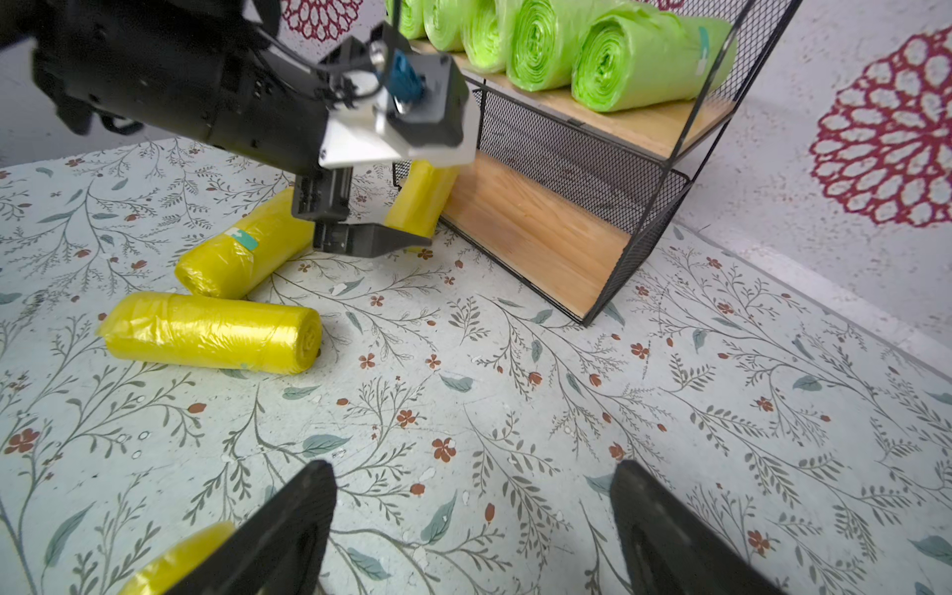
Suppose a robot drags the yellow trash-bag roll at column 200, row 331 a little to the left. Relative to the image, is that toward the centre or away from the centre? Away from the centre
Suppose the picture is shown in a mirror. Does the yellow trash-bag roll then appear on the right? Yes
